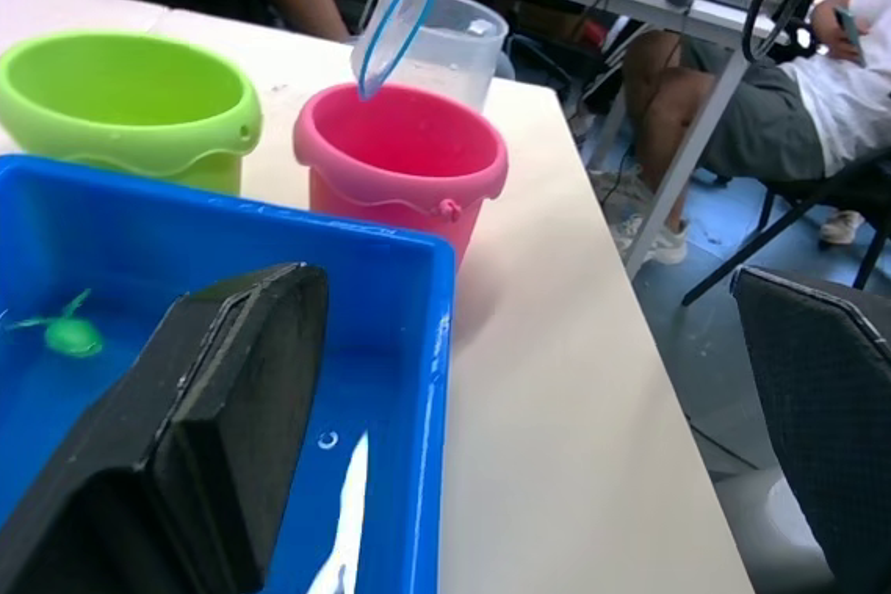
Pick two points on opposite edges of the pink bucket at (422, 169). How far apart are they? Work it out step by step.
Actual span ≈ 10.1 cm
Endpoints: (296, 122), (494, 197)
Span in pixels = sqrt((494 - 296)^2 + (197 - 122)^2) = 212 px
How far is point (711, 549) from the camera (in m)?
0.286
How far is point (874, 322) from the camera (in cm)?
7.0
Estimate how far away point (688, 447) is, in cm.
33.0
